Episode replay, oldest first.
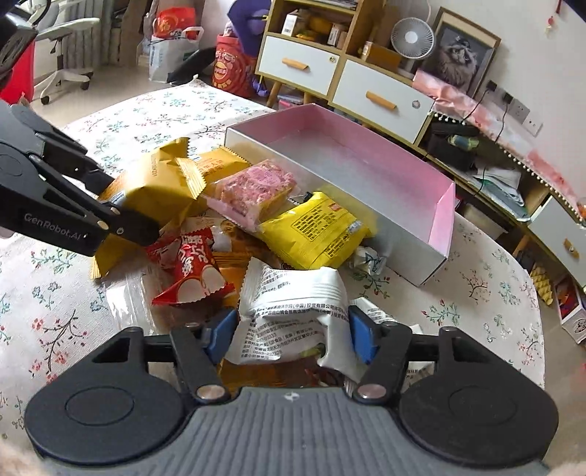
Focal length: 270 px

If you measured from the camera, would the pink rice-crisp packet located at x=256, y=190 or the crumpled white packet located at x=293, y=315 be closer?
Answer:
the crumpled white packet
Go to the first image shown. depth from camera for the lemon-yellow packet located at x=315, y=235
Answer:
~18.5 centimeters
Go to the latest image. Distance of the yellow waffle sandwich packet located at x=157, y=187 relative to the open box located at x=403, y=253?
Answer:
~20.2 centimeters
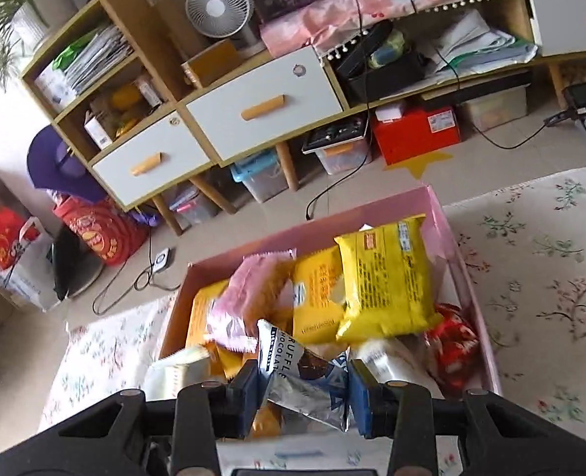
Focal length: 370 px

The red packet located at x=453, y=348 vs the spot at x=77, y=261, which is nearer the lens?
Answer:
the red packet located at x=453, y=348
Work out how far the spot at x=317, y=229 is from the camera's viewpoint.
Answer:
~33.2 centimeters
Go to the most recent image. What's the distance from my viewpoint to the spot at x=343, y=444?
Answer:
~18.6 centimeters
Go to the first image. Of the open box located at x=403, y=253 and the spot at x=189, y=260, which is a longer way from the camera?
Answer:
the open box located at x=403, y=253
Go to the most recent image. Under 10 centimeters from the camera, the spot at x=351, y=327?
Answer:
no
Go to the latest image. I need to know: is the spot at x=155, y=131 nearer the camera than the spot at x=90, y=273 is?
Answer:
yes
